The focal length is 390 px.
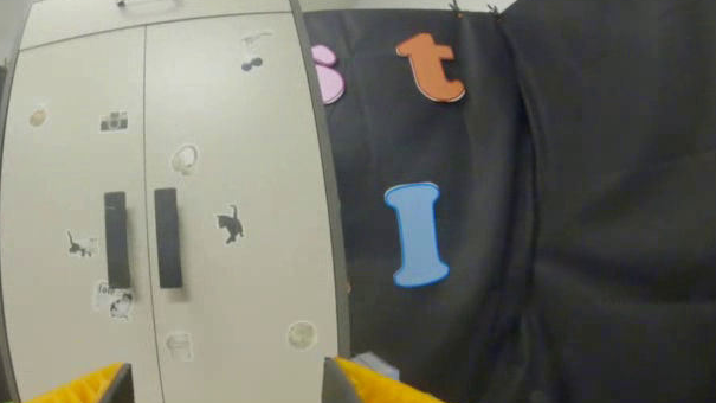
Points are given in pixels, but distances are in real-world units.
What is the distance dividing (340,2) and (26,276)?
2.864m

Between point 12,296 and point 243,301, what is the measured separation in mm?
368

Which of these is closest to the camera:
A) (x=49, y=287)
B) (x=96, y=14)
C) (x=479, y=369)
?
(x=49, y=287)

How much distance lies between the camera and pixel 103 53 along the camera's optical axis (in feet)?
1.615

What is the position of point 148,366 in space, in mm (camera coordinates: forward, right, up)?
(431, -278, -273)

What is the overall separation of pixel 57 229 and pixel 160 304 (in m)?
0.205

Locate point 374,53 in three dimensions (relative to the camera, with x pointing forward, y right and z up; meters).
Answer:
(1.173, 0.086, 0.539)

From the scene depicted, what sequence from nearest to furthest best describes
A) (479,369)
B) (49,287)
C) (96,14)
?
(49,287) < (96,14) < (479,369)

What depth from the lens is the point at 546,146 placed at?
3.641ft

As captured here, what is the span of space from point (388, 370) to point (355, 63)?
3.238ft

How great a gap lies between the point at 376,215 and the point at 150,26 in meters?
0.792

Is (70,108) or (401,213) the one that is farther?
(401,213)

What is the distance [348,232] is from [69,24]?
35.69 inches

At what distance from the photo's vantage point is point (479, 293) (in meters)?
1.099

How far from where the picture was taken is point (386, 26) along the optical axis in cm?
120.1

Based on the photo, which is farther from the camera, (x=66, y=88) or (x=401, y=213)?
(x=401, y=213)

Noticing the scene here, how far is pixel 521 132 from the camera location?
1.171 meters

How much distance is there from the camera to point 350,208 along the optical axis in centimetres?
108.4

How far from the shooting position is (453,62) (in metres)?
1.199

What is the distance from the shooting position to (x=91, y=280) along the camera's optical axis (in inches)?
16.74

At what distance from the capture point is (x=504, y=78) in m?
1.194

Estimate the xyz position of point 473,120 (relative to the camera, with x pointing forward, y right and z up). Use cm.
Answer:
(117.1, 39.0, 28.5)

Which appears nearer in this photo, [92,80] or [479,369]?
[92,80]
